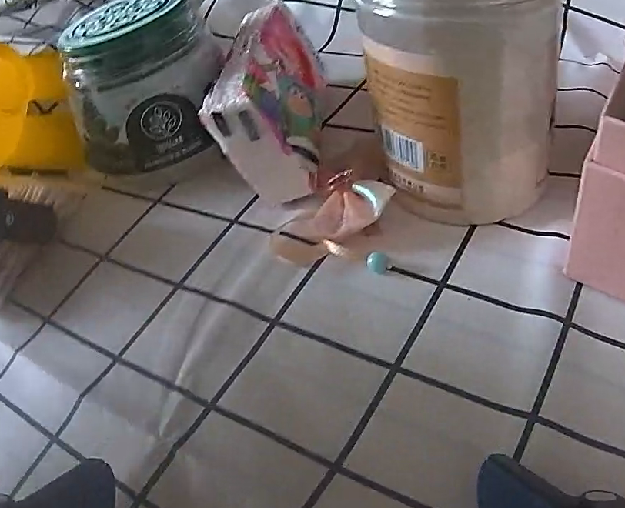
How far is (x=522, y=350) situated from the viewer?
0.18m

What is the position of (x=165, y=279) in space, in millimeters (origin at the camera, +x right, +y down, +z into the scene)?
(-62, 10, 237)

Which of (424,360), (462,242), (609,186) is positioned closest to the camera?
(609,186)

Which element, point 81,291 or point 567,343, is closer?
point 567,343

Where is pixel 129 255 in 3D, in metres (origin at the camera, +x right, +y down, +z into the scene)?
(-0.082, -0.001, 0.252)

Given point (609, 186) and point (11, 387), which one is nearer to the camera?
point (609, 186)

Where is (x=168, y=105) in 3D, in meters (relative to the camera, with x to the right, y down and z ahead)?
(-0.065, -0.069, 0.252)

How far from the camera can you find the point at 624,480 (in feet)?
0.47

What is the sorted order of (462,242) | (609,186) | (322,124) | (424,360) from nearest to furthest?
1. (609,186)
2. (424,360)
3. (462,242)
4. (322,124)

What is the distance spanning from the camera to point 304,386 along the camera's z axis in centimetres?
19.0

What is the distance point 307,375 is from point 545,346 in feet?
0.27

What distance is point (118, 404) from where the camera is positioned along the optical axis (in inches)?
7.77

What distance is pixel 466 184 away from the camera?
0.21 m

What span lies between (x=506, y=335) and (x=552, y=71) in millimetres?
98

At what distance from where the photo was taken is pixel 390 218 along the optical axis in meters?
0.23

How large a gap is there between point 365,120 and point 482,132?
0.317 ft

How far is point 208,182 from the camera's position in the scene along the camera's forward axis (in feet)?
0.91

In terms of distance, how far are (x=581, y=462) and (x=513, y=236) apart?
9.6cm

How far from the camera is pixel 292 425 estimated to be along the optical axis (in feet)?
0.59

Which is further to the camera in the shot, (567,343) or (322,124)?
(322,124)

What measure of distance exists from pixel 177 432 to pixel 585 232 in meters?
0.15

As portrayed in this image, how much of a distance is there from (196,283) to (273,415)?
0.07 metres

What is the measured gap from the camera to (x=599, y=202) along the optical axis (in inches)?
6.42
